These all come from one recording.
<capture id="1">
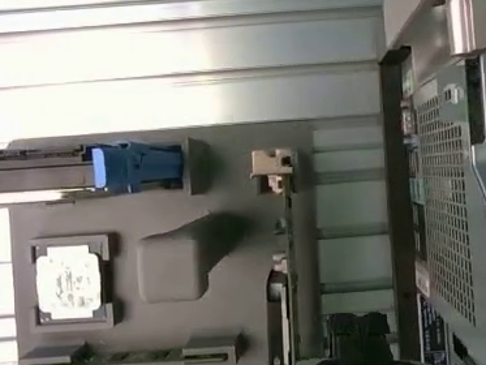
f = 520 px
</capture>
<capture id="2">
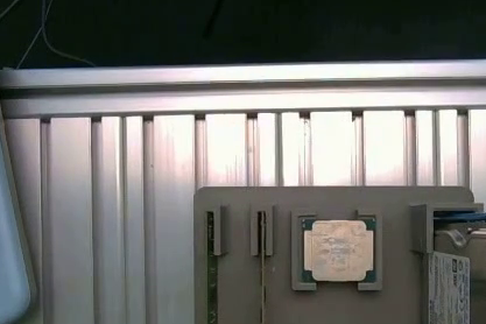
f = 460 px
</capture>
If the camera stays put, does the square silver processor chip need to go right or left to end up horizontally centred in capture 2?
left
